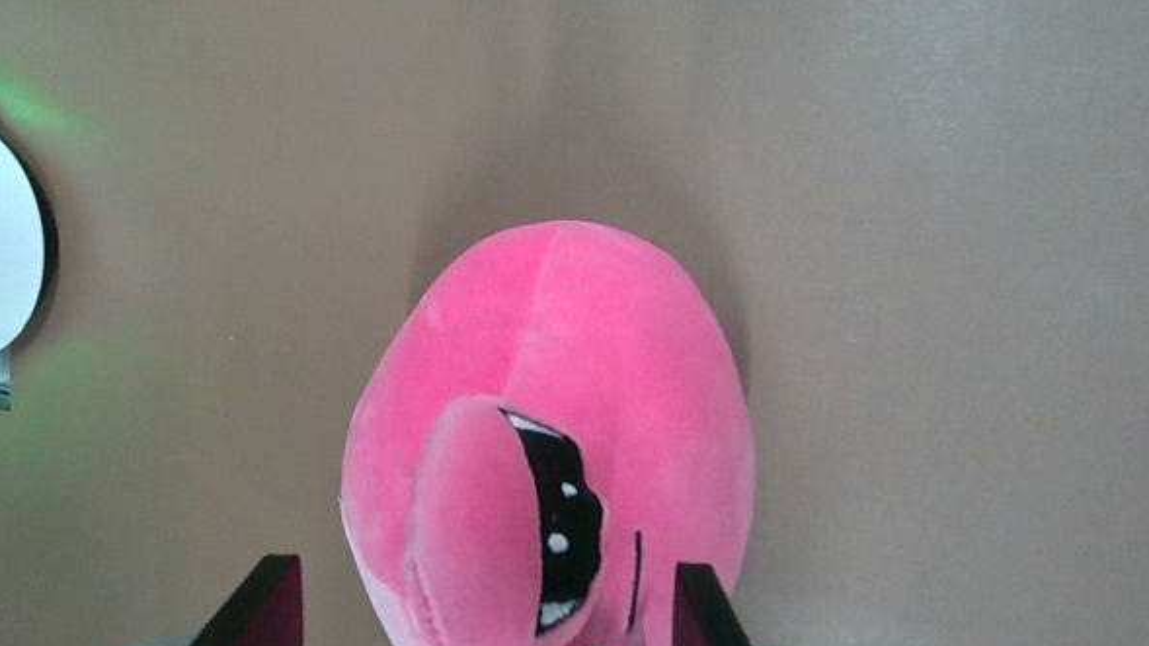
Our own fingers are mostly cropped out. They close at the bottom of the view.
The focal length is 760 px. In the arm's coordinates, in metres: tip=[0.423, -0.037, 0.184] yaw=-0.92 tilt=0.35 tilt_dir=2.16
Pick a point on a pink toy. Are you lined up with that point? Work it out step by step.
Pink toy: at (553, 445)
Where the gripper would land: (486, 618)
Error right in the image ≈ 0.010 m
Error up in the image ≈ 0.035 m
Image right, in the arm's axes = (cos(yaw), sin(yaw)) = (cos(-0.92), sin(-0.92)) = (0.606, -0.796)
Image up, in the arm's axes = (-sin(yaw), cos(yaw)) = (0.796, 0.606)
Move = error right · image right + error up · image up = 0.010 · (0.606, -0.796) + 0.035 · (0.796, 0.606) = (0.034, 0.013) m
Target = tip + move = (0.423, -0.037) + (0.034, 0.013) = (0.457, -0.024) m
Length of the move = √(0.034² + 0.013²) = 0.036 m
Lined up (within 0.02 m)? 0.036 ≥ 0.02, so no
